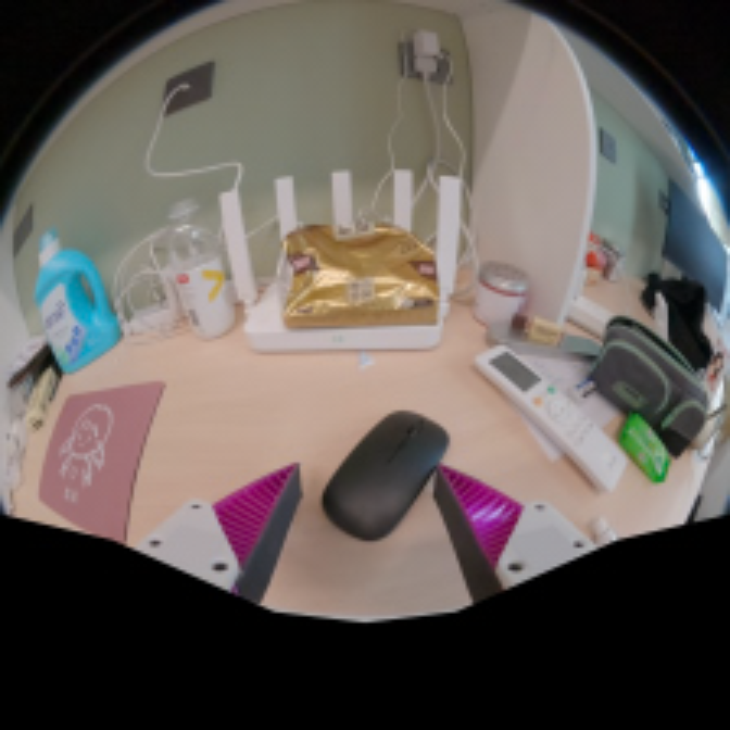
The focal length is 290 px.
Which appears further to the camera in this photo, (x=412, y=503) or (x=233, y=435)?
(x=233, y=435)

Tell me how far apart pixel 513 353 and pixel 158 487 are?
37.0cm

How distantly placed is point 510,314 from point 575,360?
0.348ft

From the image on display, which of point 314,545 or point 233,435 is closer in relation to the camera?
point 314,545

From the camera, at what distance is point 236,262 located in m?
0.296

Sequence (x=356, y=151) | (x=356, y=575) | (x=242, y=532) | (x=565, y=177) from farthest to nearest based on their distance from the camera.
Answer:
(x=356, y=151)
(x=565, y=177)
(x=356, y=575)
(x=242, y=532)

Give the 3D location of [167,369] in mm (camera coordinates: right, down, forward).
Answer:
(-252, 7, 300)

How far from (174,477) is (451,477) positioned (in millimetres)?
223

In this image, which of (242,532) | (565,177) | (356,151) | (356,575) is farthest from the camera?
(356,151)

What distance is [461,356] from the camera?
305 mm

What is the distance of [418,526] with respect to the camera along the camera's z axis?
17.1cm

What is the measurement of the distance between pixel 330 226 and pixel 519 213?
0.859 feet

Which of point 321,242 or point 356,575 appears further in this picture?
point 321,242

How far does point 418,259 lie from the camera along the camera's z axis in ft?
0.833

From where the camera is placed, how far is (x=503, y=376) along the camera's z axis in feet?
0.824

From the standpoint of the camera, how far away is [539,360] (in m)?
0.292

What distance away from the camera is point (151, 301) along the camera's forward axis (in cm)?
39.2

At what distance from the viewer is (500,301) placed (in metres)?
0.313

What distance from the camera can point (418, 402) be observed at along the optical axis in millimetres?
257

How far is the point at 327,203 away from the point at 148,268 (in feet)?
1.098

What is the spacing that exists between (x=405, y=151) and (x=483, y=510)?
1.541ft

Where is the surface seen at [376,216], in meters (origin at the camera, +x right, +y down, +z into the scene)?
(0.017, -0.236, 0.414)

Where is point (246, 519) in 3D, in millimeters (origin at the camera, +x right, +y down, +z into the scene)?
(-48, 63, 95)
